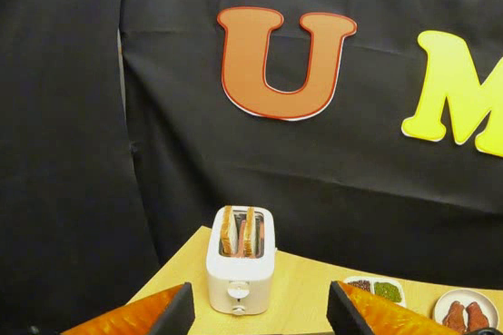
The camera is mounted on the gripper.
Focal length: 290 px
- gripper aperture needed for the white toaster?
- approximately 0.113 metres
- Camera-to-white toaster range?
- approximately 0.441 metres
